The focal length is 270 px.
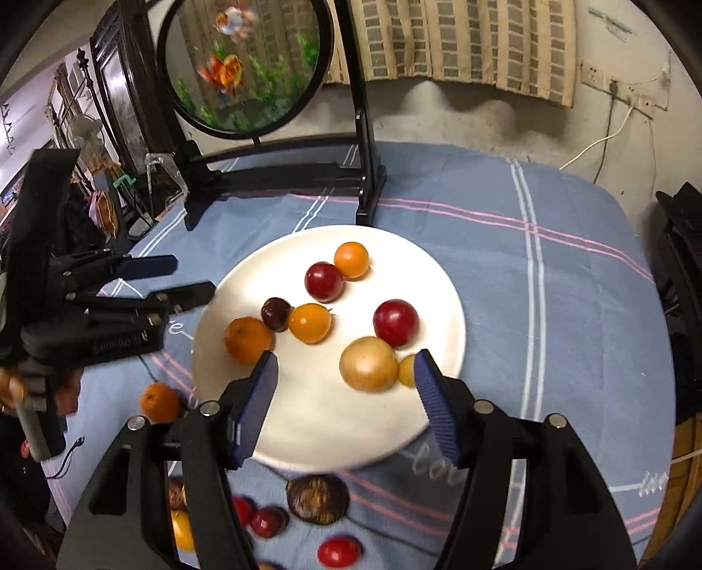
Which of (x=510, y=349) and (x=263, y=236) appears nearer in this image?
(x=510, y=349)

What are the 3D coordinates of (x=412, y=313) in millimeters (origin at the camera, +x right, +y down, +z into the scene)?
(52, 22, 214)

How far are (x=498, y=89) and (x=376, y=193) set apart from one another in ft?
2.30

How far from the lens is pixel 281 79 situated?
266mm

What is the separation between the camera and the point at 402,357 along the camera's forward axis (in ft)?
0.73

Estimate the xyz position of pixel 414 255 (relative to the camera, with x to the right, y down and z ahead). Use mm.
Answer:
(68, -31, 267)

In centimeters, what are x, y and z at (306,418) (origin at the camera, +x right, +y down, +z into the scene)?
(-3.4, 11.1, 20.4)

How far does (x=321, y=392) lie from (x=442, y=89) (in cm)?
93.5

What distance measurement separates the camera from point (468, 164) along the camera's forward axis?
0.39m

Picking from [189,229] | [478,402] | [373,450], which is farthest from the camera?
[189,229]

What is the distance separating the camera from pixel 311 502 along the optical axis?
146 mm

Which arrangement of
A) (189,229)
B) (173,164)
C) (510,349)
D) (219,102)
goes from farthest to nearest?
(173,164) → (189,229) → (219,102) → (510,349)

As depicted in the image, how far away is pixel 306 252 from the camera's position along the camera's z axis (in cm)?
31.2

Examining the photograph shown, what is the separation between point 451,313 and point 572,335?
0.13 m

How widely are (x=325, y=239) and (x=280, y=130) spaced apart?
1.00m

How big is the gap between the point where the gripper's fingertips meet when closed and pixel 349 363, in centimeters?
7.6

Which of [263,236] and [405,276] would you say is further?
[263,236]

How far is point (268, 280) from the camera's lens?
301 millimetres

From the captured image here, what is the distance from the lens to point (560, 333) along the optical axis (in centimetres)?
19.6

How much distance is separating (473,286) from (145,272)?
303 millimetres

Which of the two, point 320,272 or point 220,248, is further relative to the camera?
point 220,248

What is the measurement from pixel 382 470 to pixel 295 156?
1.852 feet

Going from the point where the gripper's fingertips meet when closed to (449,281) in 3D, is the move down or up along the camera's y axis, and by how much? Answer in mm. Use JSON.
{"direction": "up", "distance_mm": 40}

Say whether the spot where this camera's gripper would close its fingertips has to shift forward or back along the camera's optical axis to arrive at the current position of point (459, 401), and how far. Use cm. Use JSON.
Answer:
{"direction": "back", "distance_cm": 5.2}

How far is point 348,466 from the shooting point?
5.94 inches

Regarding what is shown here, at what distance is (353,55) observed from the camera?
22.2 centimetres

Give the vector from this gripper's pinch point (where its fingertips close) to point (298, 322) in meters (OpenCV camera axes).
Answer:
(-0.045, -0.004, 0.108)
